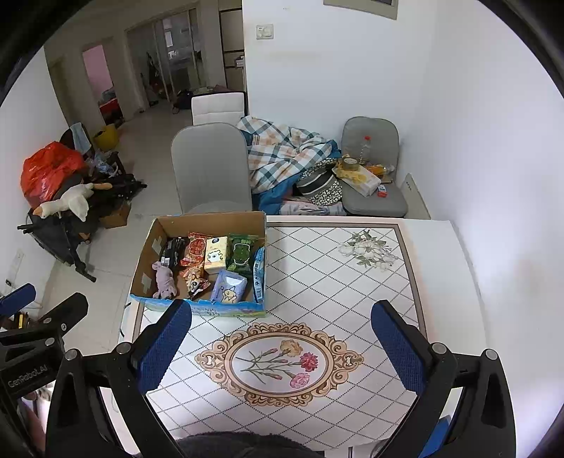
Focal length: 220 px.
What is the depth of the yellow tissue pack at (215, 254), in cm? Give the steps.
True span ≈ 9.7 cm
Endpoints: (214, 273), (216, 237)
Span in the image = sqrt((216 - 214)^2 + (273 - 237)^2) = 36 px
Distance = focal length * true span / span in the image = 220 * 9.7 / 36 = 59.3 cm
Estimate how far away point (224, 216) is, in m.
0.560
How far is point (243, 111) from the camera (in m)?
1.220
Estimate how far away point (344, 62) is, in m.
0.811
